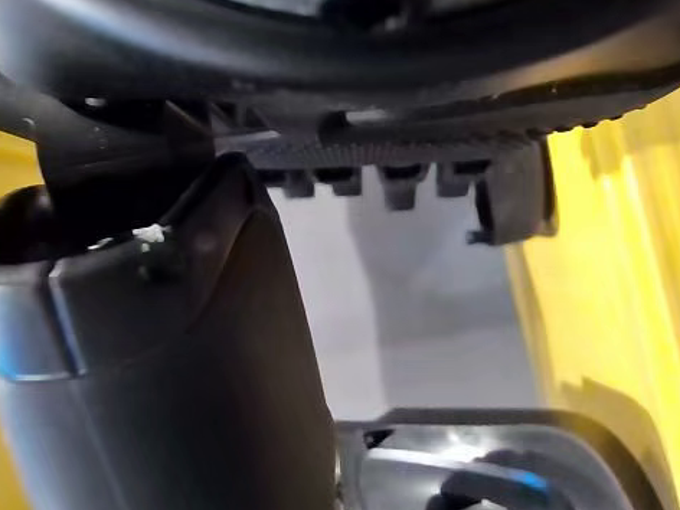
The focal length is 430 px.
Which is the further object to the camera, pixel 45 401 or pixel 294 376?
pixel 294 376

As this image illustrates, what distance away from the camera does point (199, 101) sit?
6.6 cm

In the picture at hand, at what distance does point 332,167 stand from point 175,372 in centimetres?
6.7

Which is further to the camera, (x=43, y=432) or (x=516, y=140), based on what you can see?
(x=516, y=140)

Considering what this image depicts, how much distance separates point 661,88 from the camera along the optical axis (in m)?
0.068

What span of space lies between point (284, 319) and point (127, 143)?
4.2 cm

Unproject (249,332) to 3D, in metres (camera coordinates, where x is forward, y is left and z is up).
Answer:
(0.073, 0.015, -0.013)

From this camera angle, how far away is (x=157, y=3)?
0.160 feet

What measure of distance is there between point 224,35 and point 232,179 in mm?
28

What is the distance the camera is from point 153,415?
0.063 metres

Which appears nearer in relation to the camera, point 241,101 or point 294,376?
point 241,101

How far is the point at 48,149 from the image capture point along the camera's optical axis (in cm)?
7.2

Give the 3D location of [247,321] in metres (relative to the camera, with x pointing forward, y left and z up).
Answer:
(0.073, 0.016, -0.011)

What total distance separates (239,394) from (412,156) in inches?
2.39

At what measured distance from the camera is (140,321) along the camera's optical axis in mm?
59

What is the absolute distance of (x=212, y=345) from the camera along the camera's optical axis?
6.7cm

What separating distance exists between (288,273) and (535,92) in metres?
0.054

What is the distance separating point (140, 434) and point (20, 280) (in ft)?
0.089

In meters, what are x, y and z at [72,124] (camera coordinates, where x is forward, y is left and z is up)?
(0.071, 0.045, 0.022)

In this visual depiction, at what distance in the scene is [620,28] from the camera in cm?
5.2

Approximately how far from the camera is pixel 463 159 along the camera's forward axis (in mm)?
101
